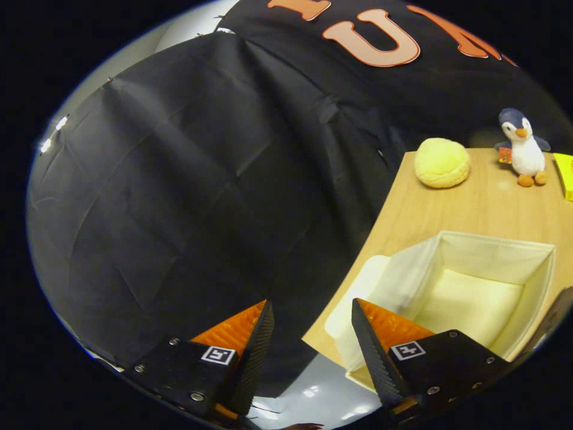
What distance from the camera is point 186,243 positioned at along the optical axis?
56.5 cm

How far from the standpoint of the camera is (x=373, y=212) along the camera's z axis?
105.4cm

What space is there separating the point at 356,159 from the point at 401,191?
1.429 feet

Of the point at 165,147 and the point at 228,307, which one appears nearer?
the point at 165,147

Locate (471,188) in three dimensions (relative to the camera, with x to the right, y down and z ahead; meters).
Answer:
(0.481, -0.090, 0.339)

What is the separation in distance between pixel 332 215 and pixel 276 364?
94.4 centimetres

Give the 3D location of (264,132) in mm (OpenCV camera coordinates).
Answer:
(-95, -367, 703)

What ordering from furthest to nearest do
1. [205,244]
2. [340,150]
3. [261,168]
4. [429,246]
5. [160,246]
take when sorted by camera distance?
[340,150] → [261,168] → [205,244] → [160,246] → [429,246]

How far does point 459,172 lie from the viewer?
338 millimetres

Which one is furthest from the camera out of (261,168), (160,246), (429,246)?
(261,168)

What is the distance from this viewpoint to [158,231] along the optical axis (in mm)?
516

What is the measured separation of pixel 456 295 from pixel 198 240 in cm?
69.6

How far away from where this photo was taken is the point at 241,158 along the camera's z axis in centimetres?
67.0

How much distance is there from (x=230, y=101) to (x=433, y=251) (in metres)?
0.83

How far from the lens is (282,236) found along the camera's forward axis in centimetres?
76.5

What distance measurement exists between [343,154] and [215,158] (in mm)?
596

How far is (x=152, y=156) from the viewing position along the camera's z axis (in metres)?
0.50

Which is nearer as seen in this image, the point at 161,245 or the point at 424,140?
the point at 161,245

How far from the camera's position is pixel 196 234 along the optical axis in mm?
585

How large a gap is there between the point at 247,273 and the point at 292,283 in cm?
21.6

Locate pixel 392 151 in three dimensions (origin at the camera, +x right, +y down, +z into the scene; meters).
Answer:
(0.544, -0.393, 0.872)

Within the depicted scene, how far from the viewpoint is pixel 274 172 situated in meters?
0.74

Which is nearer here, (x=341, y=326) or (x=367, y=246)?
(x=341, y=326)
